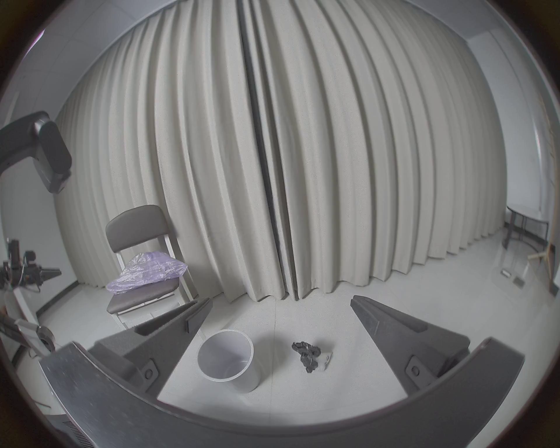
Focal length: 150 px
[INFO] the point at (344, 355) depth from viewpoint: 52.8 centimetres.
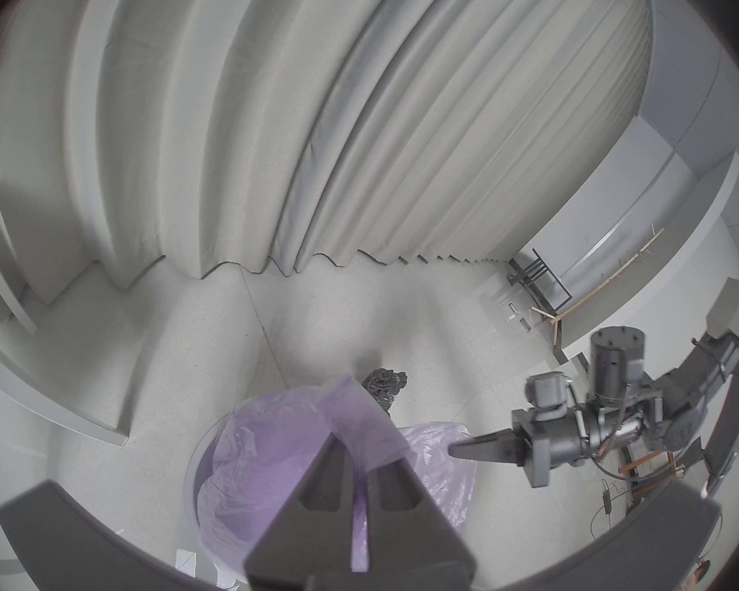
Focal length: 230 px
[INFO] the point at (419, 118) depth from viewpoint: 51.6 centimetres.
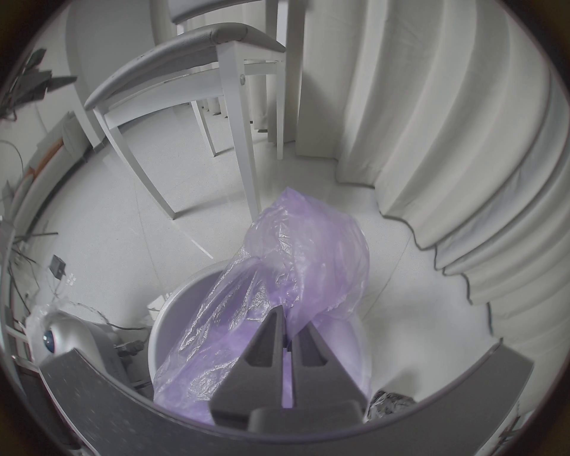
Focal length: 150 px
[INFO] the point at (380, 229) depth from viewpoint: 46.8 centimetres.
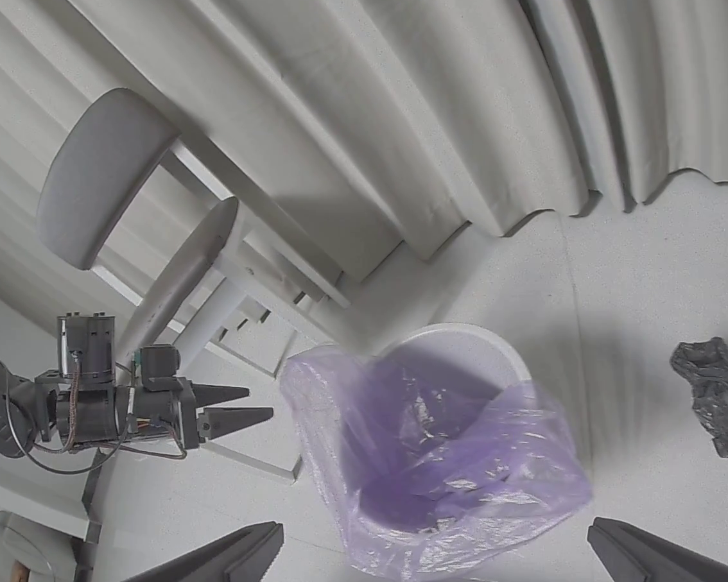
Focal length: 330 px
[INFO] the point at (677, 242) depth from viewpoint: 43.9 centimetres.
